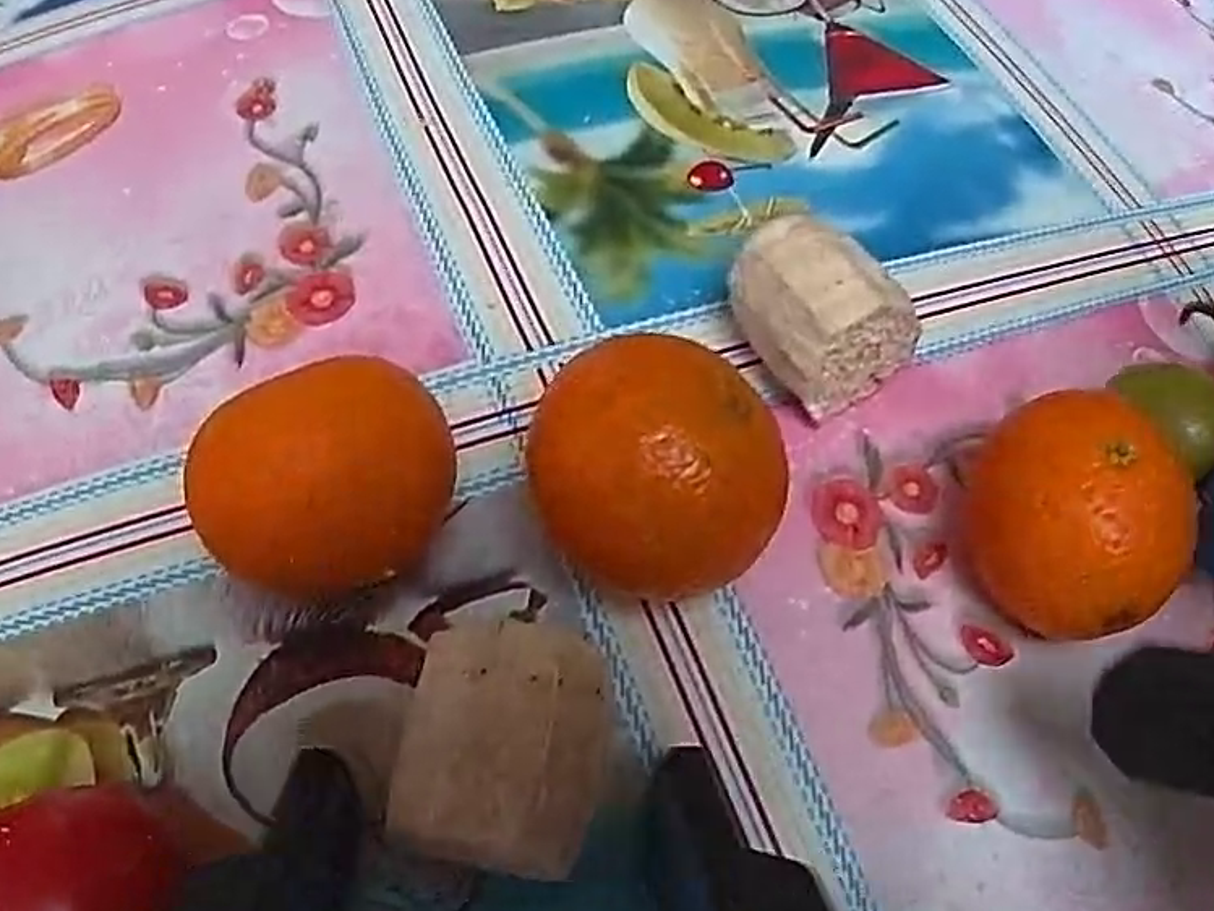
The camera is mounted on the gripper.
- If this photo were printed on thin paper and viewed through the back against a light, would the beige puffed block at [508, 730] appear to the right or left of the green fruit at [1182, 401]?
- right
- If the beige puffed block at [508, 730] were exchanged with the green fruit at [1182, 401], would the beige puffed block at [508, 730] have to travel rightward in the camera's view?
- yes
